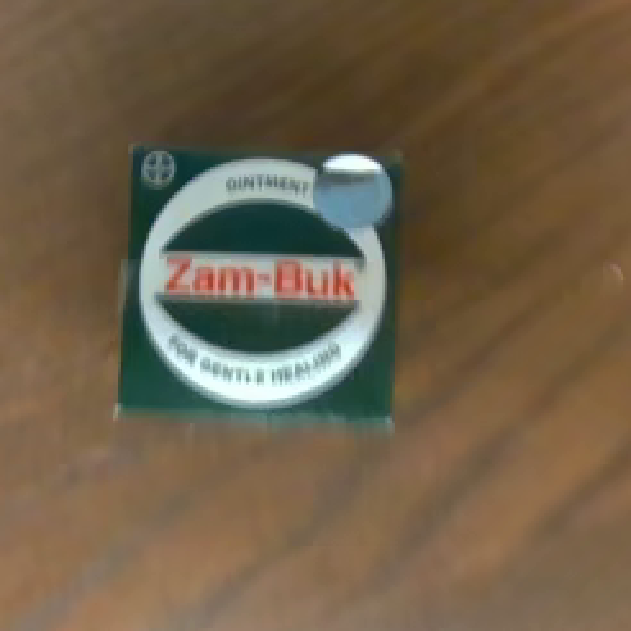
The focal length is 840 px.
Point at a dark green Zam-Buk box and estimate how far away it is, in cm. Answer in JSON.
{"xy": [257, 283], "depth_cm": 18.7}
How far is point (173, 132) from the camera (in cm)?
21.7
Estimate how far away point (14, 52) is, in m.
0.219
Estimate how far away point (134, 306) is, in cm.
18.9
